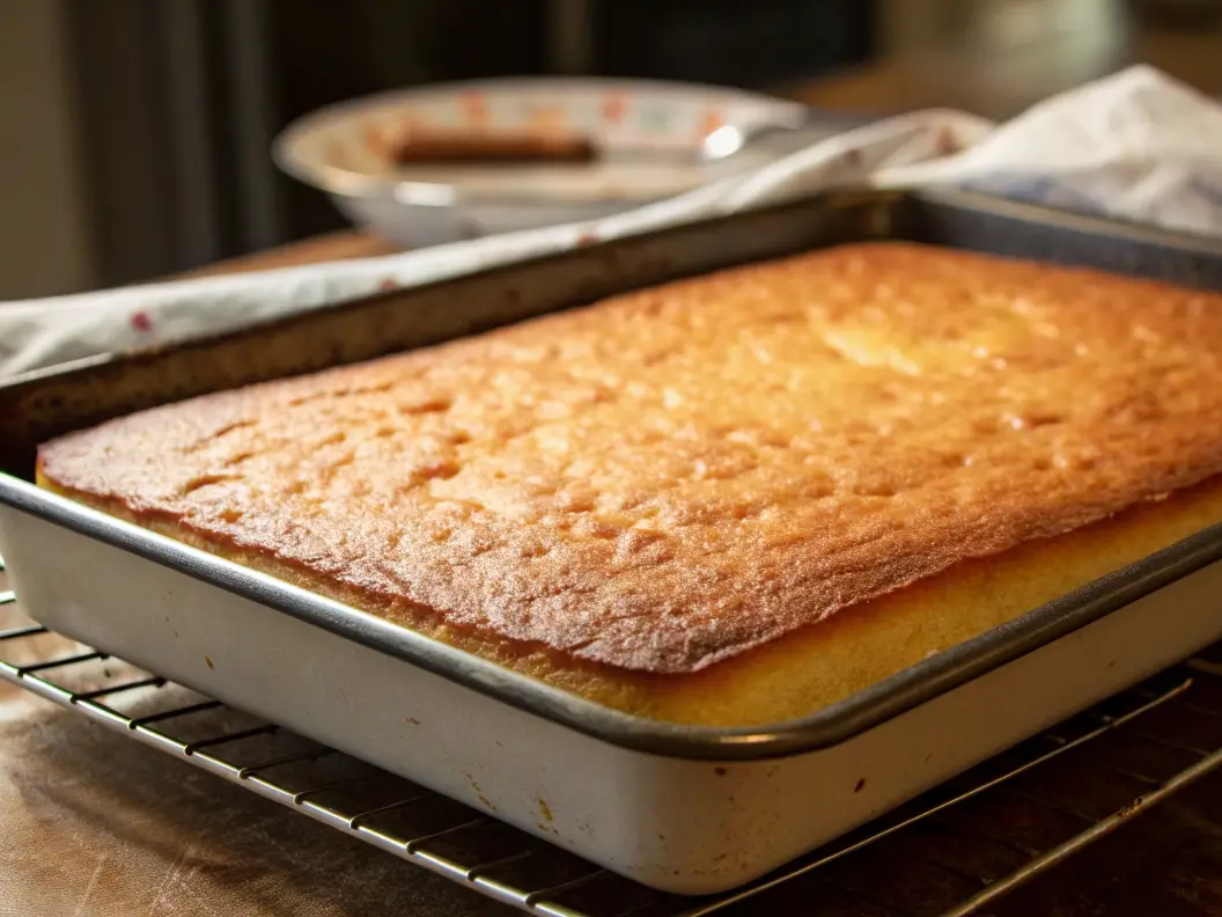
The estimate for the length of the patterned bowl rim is 22 cm.
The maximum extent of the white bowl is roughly 23 cm.
